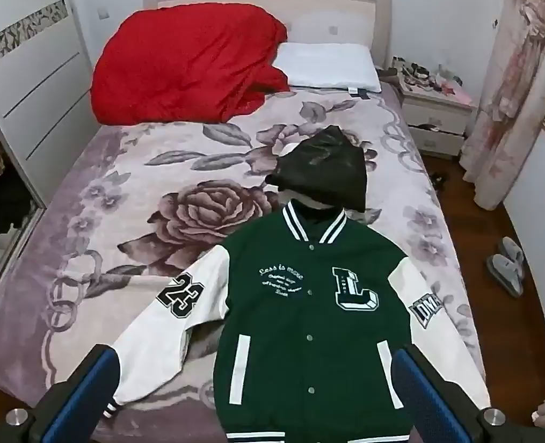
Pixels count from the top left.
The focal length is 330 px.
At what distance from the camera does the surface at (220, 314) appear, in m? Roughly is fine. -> Maybe 0.73 m.
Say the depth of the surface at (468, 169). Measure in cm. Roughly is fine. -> Approximately 172 cm.
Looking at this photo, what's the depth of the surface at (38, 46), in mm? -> Maybe 1346 mm.
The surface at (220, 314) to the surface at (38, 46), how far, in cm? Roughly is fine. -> Straight line: 185 cm.
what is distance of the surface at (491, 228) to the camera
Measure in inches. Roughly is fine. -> Maybe 61 in.
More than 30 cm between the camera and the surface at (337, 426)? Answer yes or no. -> yes
